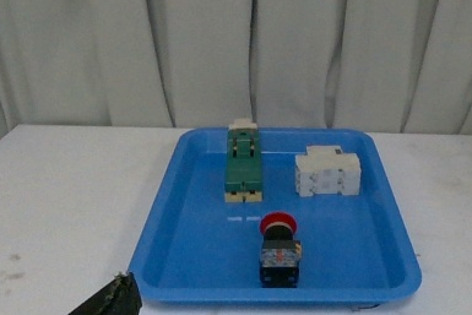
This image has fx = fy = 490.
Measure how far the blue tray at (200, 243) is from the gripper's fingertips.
Roughly 44 cm

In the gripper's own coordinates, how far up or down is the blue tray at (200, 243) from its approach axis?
25 cm down

